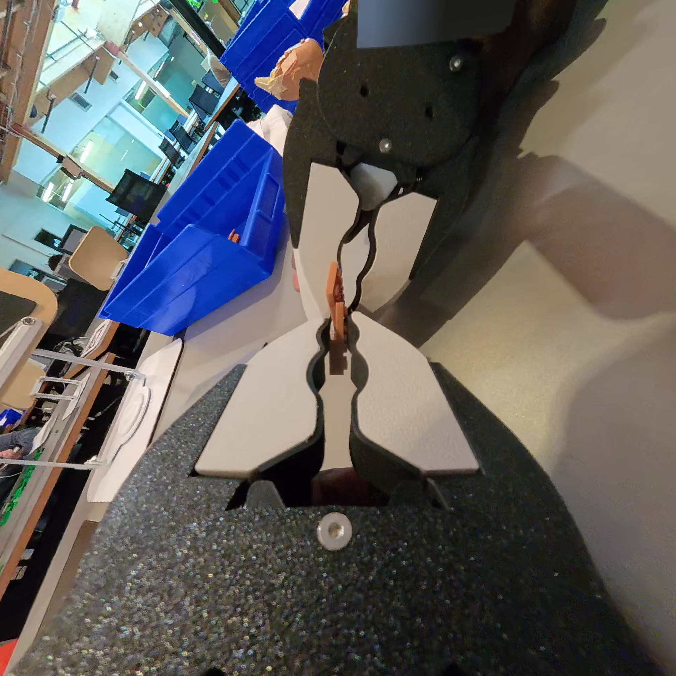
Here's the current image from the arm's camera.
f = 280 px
deeper of the spot at (237, 227) and the spot at (385, 419) - The spot at (237, 227).
the spot at (190, 398) depth estimate - 34.2 centimetres.
the spot at (33, 645) depth - 32.9 centimetres.
dist the spot at (169, 166) to the spot at (163, 277) - 603.0 centimetres.
depth reading for the spot at (117, 283) - 45.4 centimetres.
the spot at (190, 398) / the spot at (237, 227) distance - 31.4 centimetres.
lens-to-spot at (163, 277) distance - 34.1 centimetres.
the spot at (33, 645) distance from the spot at (117, 283) - 46.1 centimetres.
